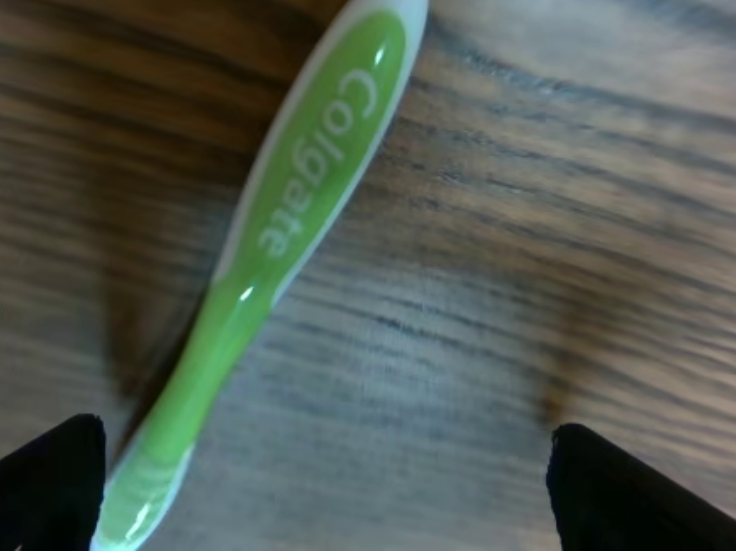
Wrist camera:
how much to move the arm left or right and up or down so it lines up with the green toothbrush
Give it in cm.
0.1 cm right; 5.6 cm up.

